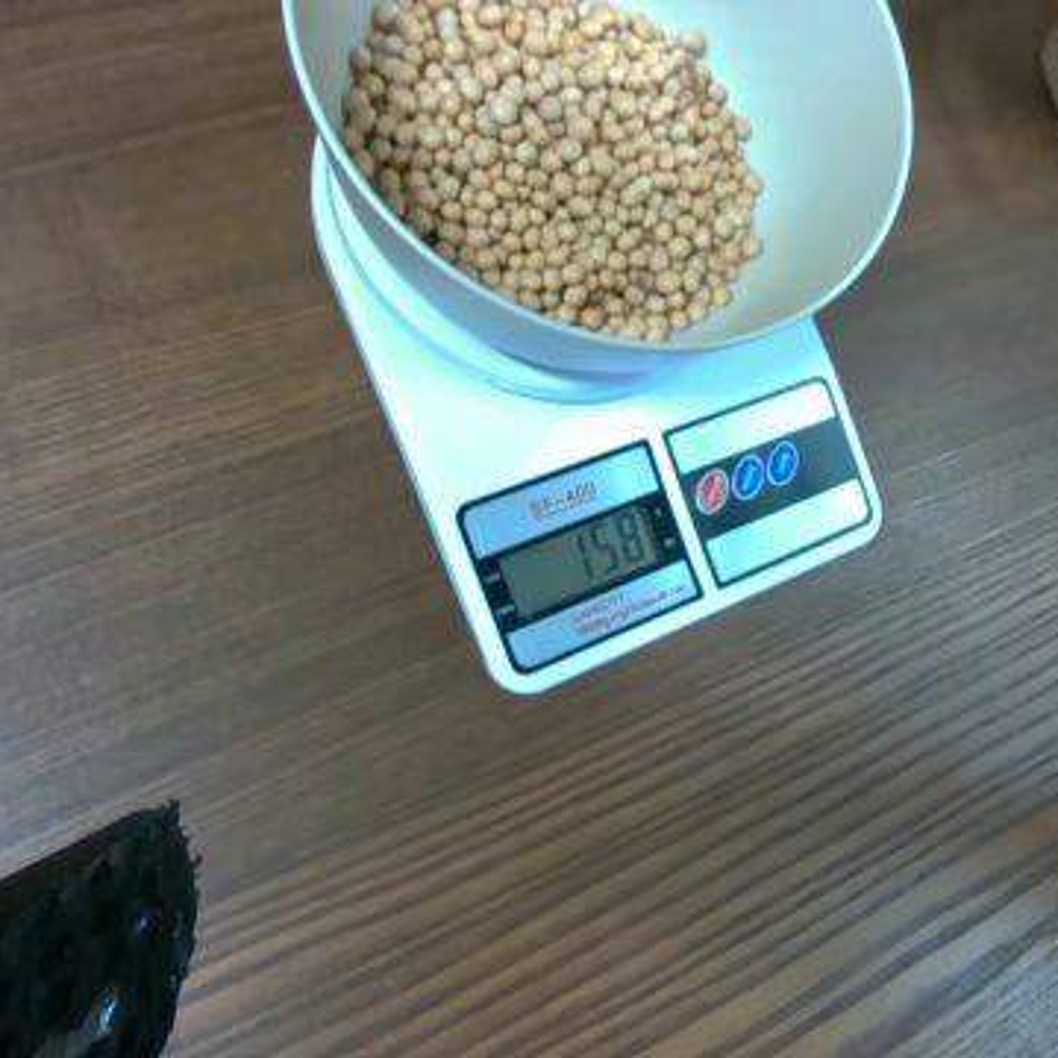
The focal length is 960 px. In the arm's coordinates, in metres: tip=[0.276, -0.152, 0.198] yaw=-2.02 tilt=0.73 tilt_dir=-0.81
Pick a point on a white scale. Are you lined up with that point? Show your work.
White scale: pixel (633, 495)
Where the gripper would land if lowered straight down: (446, 780)
Error right in the image ≈ 0.052 m
Error up in the image ≈ 0.090 m
Image right, in the arm's axes = (cos(yaw), sin(yaw)) = (cos(-2.02), sin(-2.02)) = (-0.434, -0.901)
Image up, in the arm's axes = (-sin(yaw), cos(yaw)) = (0.901, -0.434)
Move = error right × image right + error up × image up = 0.052 × (-0.434, -0.901) + 0.090 × (0.901, -0.434) = (0.059, -0.086) m
Goal = tip + move = (0.276, -0.152) + (0.059, -0.086) = (0.335, -0.238) m
Length of the move = √(0.059² + (-0.086)²) = 0.104 m
Lined up (within 0.02 m)? 0.104 ≥ 0.02, so no
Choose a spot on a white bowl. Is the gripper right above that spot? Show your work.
White bowl: pixel (803, 54)
Where the gripper would land if lowered straight down: (446, 780)
Error right in the image ≈ 0.090 m
Error up in the image ≈ 0.222 m
Image right, in the arm's axes = (cos(yaw), sin(yaw)) = (cos(-2.02), sin(-2.02)) = (-0.434, -0.901)
Image up, in the arm's axes = (-sin(yaw), cos(yaw)) = (0.901, -0.434)
Move = error right × image right + error up × image up = 0.090 × (-0.434, -0.901) + 0.222 × (0.901, -0.434) = (0.161, -0.177) m
Goal = tip + move = (0.276, -0.152) + (0.161, -0.177) = (0.437, -0.329) m
Length of the move = √(0.161² + (-0.177)²) = 0.239 m
Lined up (within 0.02 m)? 0.239 ≥ 0.02, so no
